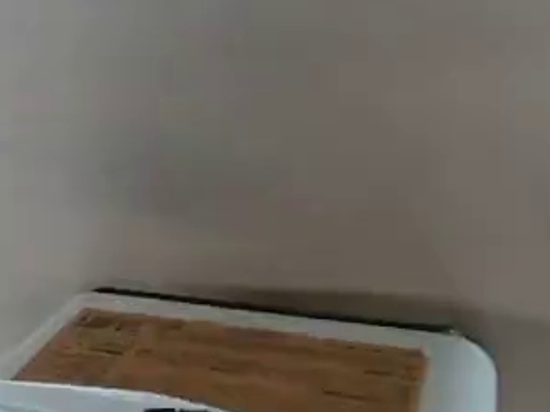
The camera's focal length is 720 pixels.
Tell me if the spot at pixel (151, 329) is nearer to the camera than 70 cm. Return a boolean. True
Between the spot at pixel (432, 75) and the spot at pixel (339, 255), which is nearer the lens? The spot at pixel (432, 75) is nearer.
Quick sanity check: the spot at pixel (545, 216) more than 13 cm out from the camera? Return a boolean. True
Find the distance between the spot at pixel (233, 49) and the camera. About 27.5 cm from the camera.
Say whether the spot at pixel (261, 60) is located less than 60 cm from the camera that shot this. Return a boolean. True
